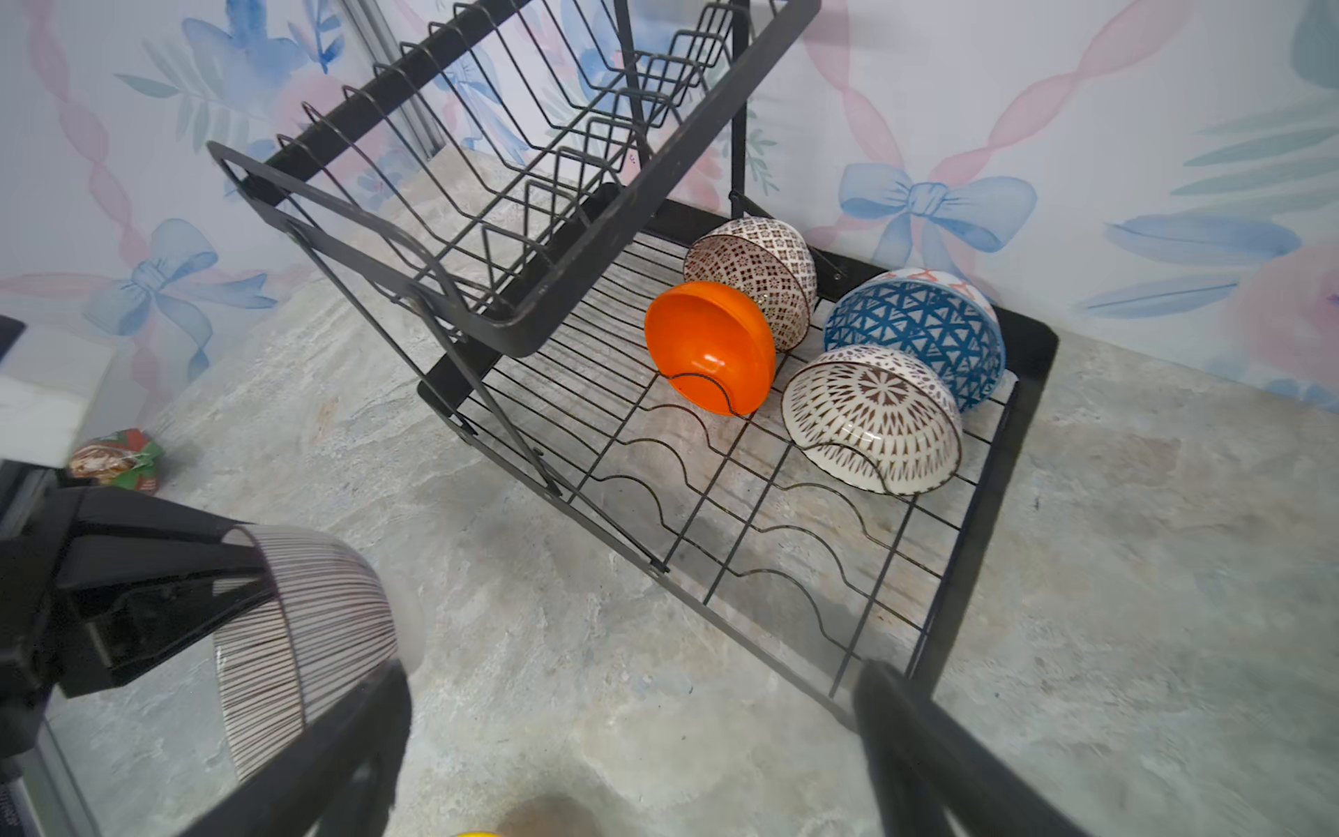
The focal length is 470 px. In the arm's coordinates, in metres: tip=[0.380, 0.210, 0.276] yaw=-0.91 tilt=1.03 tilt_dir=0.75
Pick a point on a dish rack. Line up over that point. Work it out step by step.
Dish rack: at (811, 547)
Going straight down, the gripper lands at: (689, 715)
Gap right in the image ≈ 0.098 m
Gap up in the image ≈ 0.098 m
Image right, in the arm's axes = (cos(yaw), sin(yaw)) = (cos(-0.91), sin(-0.91)) = (0.614, -0.790)
Image up, in the arm's axes = (-sin(yaw), cos(yaw)) = (0.790, 0.614)
Move = gap right × image right + gap up × image up = 0.098 × (0.614, -0.790) + 0.098 × (0.790, 0.614) = (0.138, -0.017) m
Goal = tip + move = (0.380, 0.210) + (0.138, -0.017) = (0.518, 0.193) m
Length of the move = √(0.138² + (-0.017)²) = 0.139 m
Lined up to begin with (within 0.02 m)? 0.139 ≥ 0.02, so no
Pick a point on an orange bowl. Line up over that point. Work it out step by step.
Orange bowl: at (708, 335)
Going straight down, the gripper lands at: (689, 715)
Gap right in the image ≈ 0.037 m
Gap up in the image ≈ 0.247 m
Image right, in the arm's axes = (cos(yaw), sin(yaw)) = (cos(-0.91), sin(-0.91)) = (0.614, -0.790)
Image up, in the arm's axes = (-sin(yaw), cos(yaw)) = (0.790, 0.614)
Move = gap right × image right + gap up × image up = 0.037 × (0.614, -0.790) + 0.247 × (0.790, 0.614) = (0.218, 0.122) m
Goal = tip + move = (0.380, 0.210) + (0.218, 0.122) = (0.598, 0.332) m
Length of the move = √(0.218² + 0.122²) = 0.250 m
Lined up to begin with (within 0.02 m)? 0.250 ≥ 0.02, so no
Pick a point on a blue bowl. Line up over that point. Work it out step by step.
Blue bowl: at (918, 312)
Going straight down, the gripper lands at: (689, 715)
Gap right in the image ≈ 0.174 m
Gap up in the image ≈ 0.212 m
Image right, in the arm's axes = (cos(yaw), sin(yaw)) = (cos(-0.91), sin(-0.91)) = (0.614, -0.790)
Image up, in the arm's axes = (-sin(yaw), cos(yaw)) = (0.790, 0.614)
Move = gap right × image right + gap up × image up = 0.174 × (0.614, -0.790) + 0.212 × (0.790, 0.614) = (0.274, -0.007) m
Goal = tip + move = (0.380, 0.210) + (0.274, -0.007) = (0.654, 0.203) m
Length of the move = √(0.274² + (-0.007)²) = 0.274 m
Lined up to begin with (within 0.02 m)? 0.274 ≥ 0.02, so no
